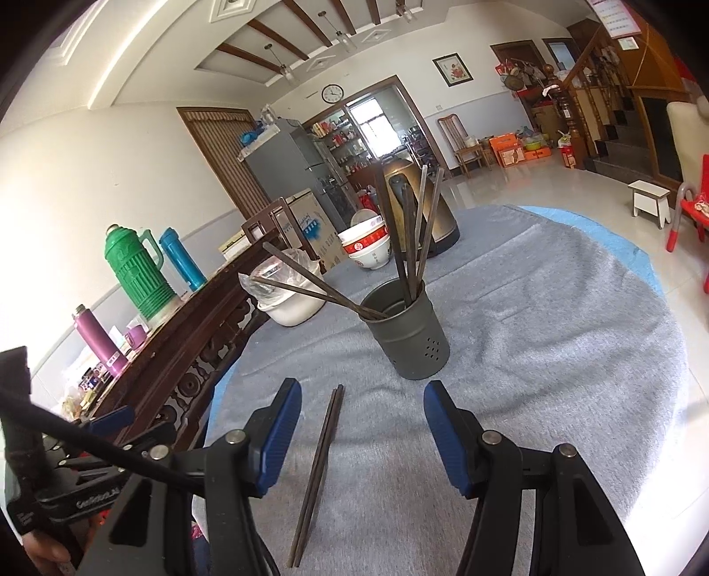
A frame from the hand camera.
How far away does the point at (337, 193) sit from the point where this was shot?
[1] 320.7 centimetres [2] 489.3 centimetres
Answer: 1
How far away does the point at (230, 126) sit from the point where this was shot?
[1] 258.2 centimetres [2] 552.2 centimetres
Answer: 1
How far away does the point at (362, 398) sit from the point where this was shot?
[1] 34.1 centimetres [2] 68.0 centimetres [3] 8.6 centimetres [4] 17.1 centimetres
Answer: 1
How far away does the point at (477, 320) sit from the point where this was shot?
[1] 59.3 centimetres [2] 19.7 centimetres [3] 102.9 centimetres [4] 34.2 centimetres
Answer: 4
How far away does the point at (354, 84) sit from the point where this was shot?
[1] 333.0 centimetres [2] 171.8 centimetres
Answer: 1
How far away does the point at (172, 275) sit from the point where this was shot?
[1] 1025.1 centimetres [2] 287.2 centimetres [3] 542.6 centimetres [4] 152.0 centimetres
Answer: 4
